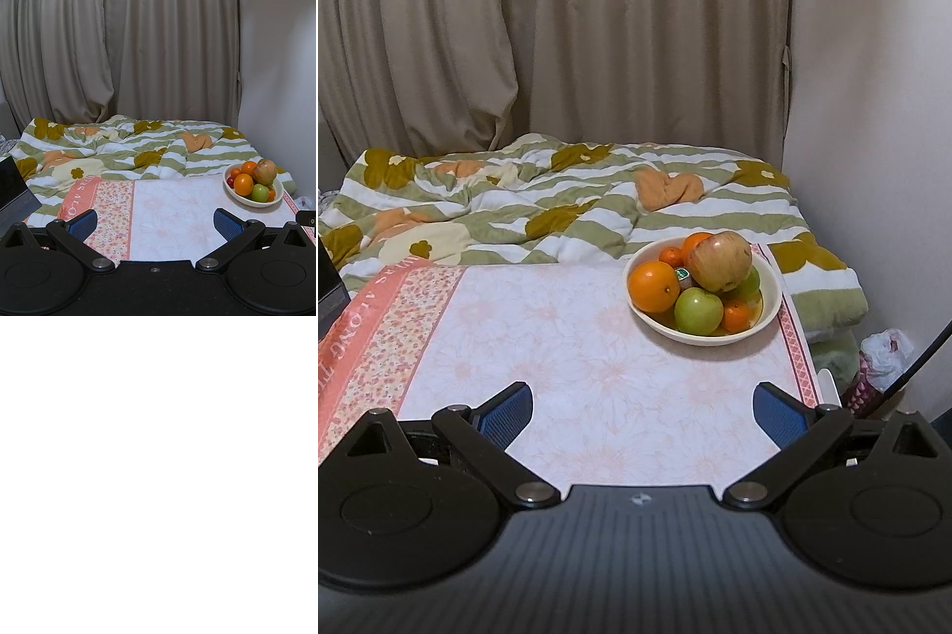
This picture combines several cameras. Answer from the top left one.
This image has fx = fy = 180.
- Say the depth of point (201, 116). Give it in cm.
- Depth: 166.4 cm.
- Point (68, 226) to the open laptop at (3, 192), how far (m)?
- Looks like 0.928 m.
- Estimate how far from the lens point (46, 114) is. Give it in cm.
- About 138.5 cm.
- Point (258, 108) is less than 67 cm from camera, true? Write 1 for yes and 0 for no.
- 0
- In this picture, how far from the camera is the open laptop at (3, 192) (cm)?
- Roughly 66.3 cm from the viewpoint.
